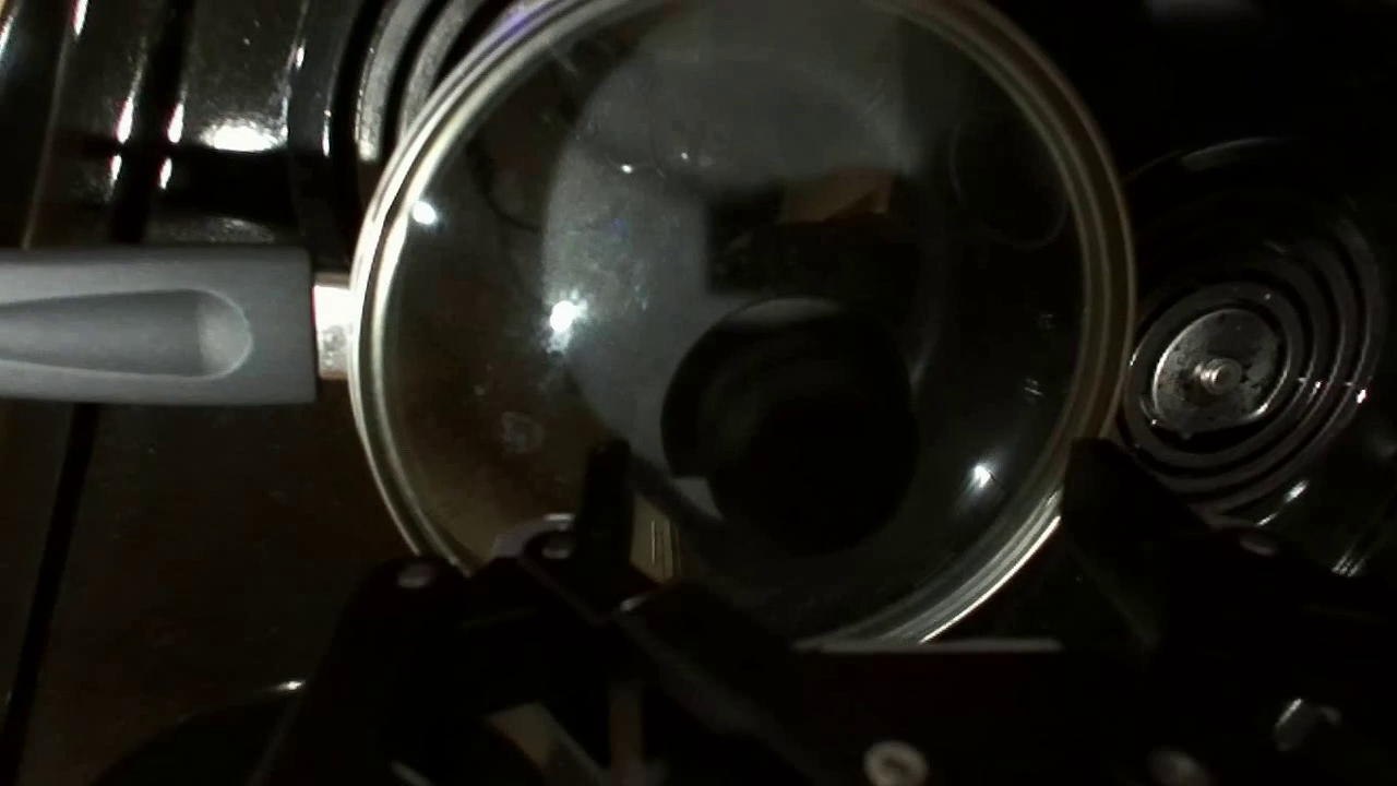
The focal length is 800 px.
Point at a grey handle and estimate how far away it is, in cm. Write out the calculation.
Location: (138, 325)
Endpoints: (158, 248), (158, 403)
Span in the image = 403 - 248 = 155 px
True span ≈ 3.5 cm
Distance from the camera = focal length * true span / span in the image = 800 * 3.5 / 155 = 18.1 cm
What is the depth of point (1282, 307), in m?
0.32
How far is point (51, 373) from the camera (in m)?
0.17
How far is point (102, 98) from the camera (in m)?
0.24
